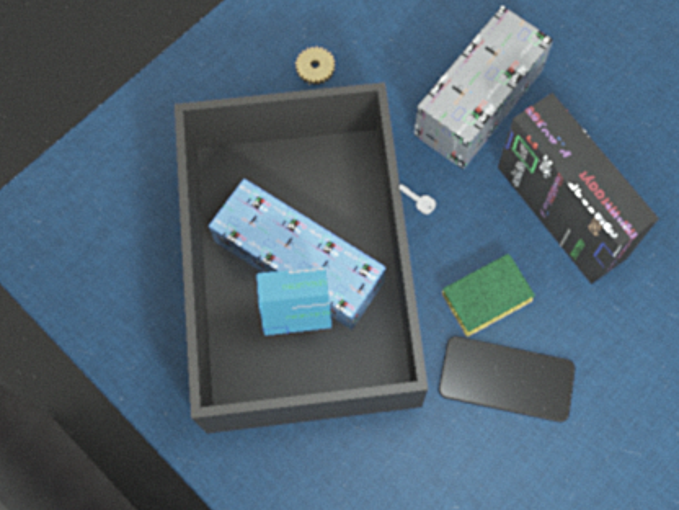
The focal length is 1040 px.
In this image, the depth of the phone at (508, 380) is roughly 1.27 meters.
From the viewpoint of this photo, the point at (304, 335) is 1.30 meters away.
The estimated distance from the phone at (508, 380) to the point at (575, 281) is 0.16 meters.
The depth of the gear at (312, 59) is 1.41 meters.
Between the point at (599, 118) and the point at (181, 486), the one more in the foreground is the point at (599, 118).
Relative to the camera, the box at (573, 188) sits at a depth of 1.19 meters.
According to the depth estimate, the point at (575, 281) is 1.32 meters from the camera.
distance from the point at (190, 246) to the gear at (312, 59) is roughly 0.35 meters
